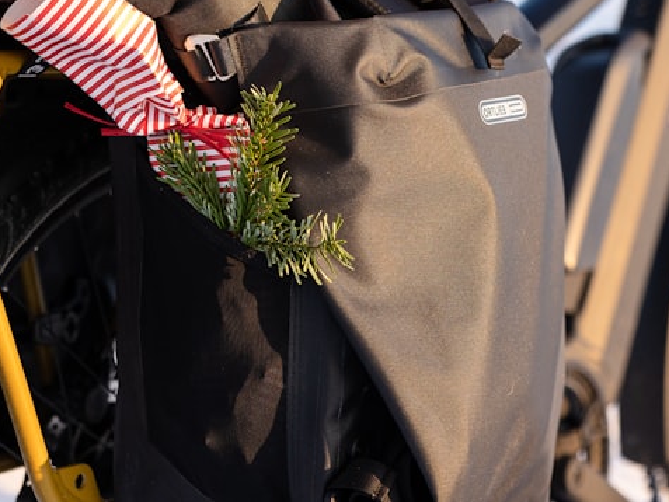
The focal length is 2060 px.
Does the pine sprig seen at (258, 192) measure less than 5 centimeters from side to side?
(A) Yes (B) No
B
